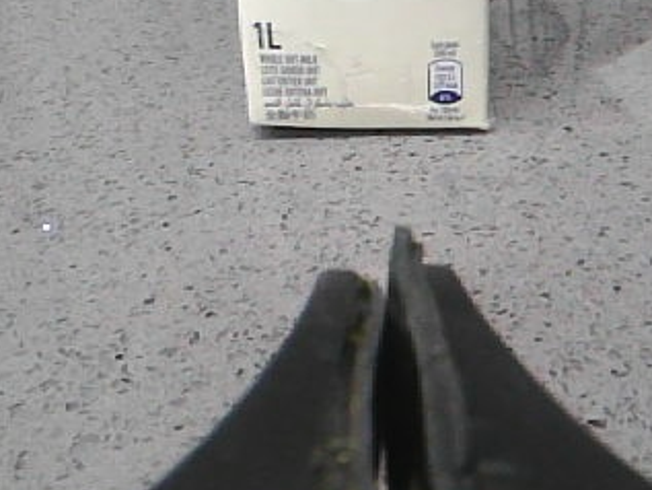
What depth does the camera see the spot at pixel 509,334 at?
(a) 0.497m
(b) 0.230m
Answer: b
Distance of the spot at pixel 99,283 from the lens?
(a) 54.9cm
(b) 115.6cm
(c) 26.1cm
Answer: c
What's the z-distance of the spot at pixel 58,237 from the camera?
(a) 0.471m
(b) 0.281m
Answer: b
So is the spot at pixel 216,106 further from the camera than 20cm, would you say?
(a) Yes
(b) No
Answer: a
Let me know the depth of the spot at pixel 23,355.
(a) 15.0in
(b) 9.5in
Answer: b
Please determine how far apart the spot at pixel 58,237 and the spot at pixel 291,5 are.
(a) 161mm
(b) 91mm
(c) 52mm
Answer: b
